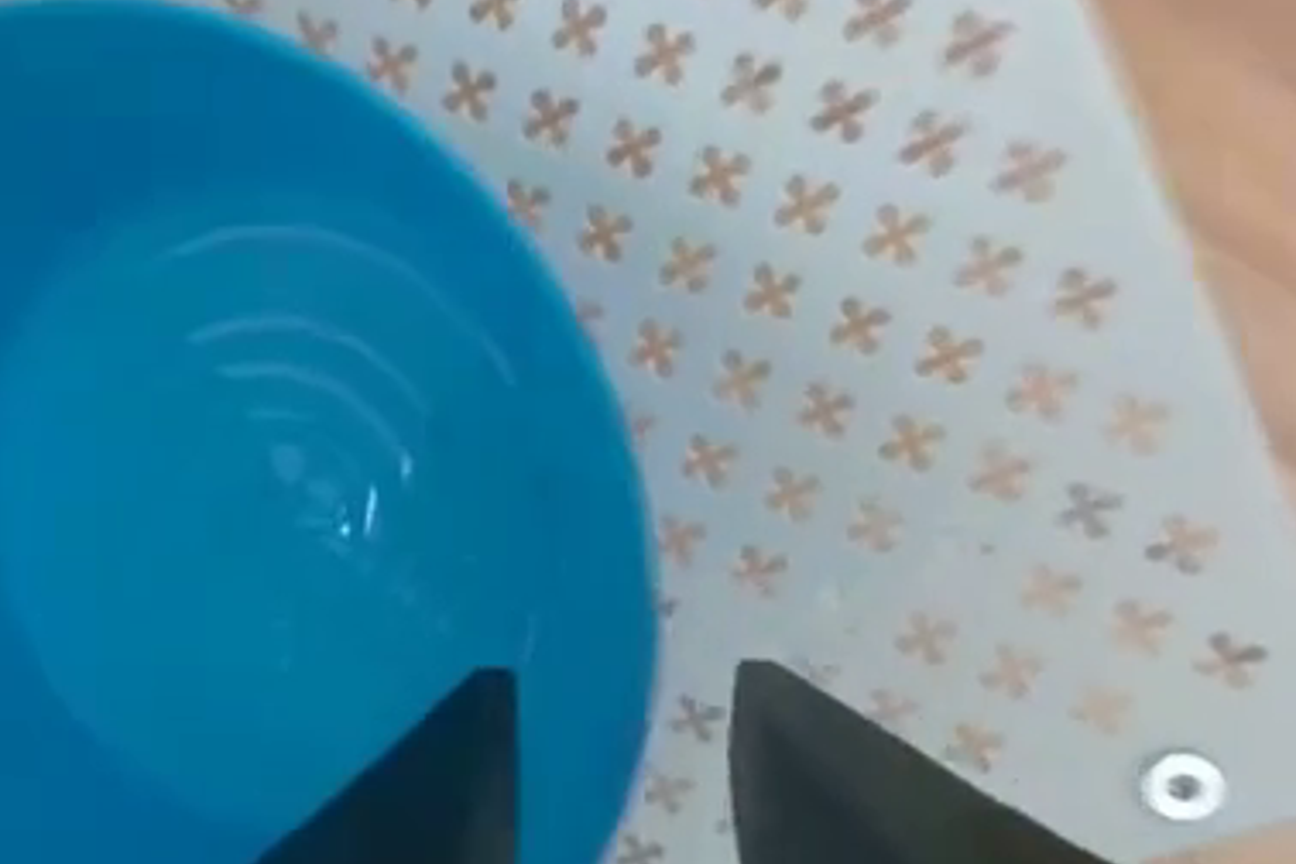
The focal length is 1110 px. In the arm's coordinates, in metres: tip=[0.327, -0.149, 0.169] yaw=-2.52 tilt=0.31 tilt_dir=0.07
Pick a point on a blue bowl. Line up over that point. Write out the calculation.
Blue bowl: pixel (128, 464)
Where the gripper would land: (687, 599)
Gap right in the image ~ -0.075 m
Gap up in the image ~ 0.018 m
Image right, in the arm's axes = (cos(yaw), sin(yaw)) = (cos(-2.52), sin(-2.52)) = (-0.813, -0.582)
Image up, in the arm's axes = (-sin(yaw), cos(yaw)) = (0.582, -0.813)
Move = gap right * image right + gap up * image up = -0.075 * (-0.813, -0.582) + 0.018 * (0.582, -0.813) = (0.071, 0.029) m
Target = tip + move = (0.327, -0.149) + (0.071, 0.029) = (0.398, -0.120) m
Distance to move = sqrt(0.071**2 + 0.029**2) = 0.077 m
Lined up to begin with (within 0.02 m)? 0.077 >= 0.02, so no
